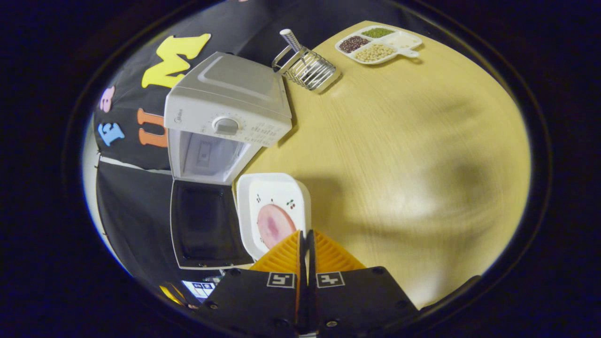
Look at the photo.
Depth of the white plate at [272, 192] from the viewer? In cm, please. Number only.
20.4
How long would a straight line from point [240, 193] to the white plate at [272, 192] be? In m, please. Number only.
0.080
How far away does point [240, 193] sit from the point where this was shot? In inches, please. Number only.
9.7
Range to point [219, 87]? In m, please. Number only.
0.184
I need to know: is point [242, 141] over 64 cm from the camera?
Nope
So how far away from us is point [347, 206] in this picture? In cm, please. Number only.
19.1
